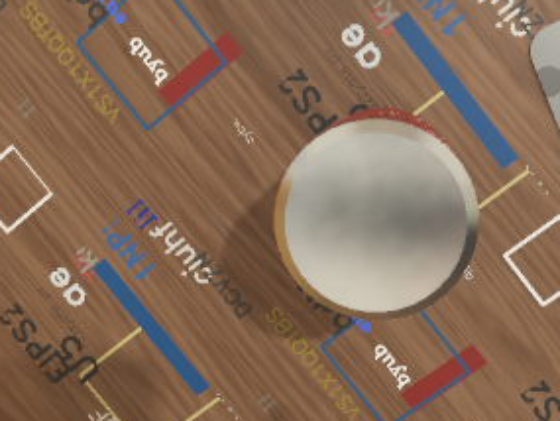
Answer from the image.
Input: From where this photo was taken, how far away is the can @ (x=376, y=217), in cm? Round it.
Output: about 25 cm
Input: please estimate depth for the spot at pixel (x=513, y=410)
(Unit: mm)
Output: about 381 mm
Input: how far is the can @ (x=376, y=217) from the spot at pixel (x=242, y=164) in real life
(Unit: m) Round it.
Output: about 0.14 m
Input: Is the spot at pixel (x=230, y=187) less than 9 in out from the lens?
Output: no
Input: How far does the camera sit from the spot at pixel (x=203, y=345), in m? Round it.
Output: about 0.40 m
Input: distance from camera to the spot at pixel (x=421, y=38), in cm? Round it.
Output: about 36 cm
